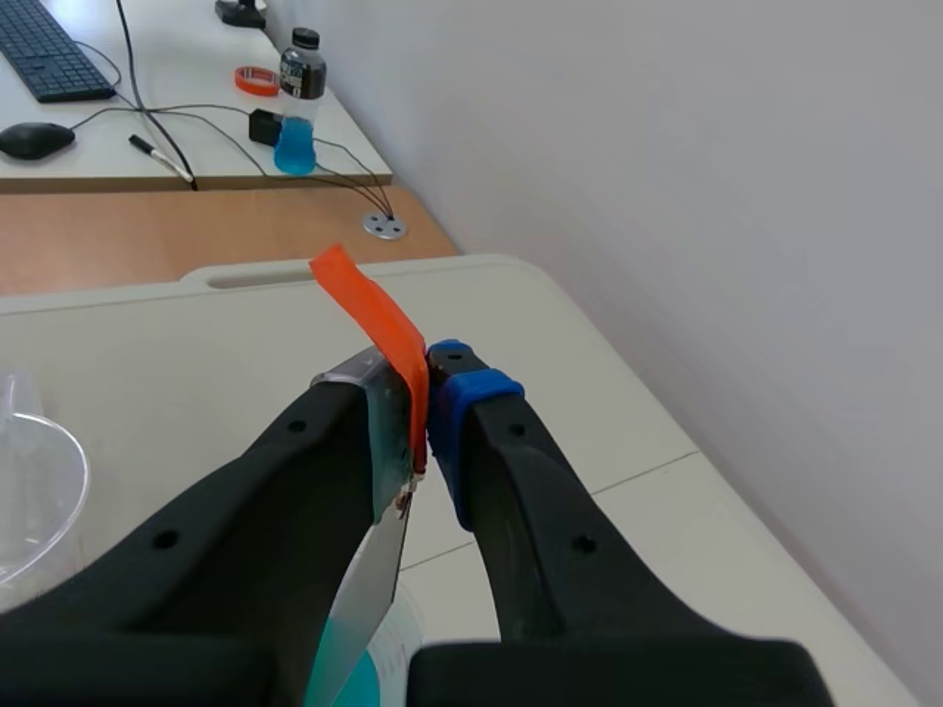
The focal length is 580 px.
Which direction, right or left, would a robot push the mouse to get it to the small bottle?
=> right
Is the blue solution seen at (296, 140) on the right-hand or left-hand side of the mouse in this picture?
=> right
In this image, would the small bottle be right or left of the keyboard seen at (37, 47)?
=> right
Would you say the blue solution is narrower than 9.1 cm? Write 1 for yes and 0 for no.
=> 1
